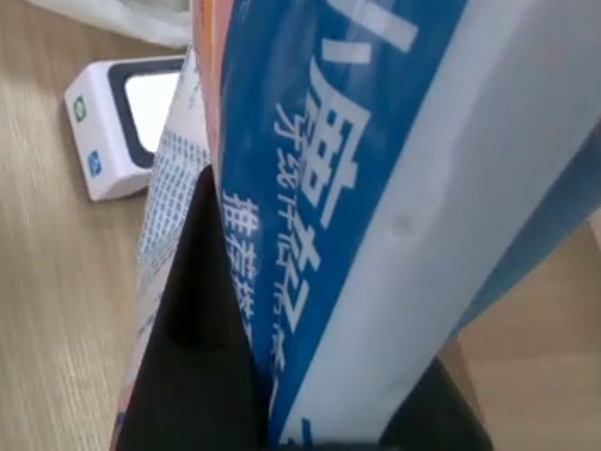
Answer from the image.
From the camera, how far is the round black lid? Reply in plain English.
I can't find the round black lid in this picture.
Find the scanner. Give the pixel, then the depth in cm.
123,121, 38.9 centimetres
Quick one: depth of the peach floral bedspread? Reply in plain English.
I don't see a peach floral bedspread.
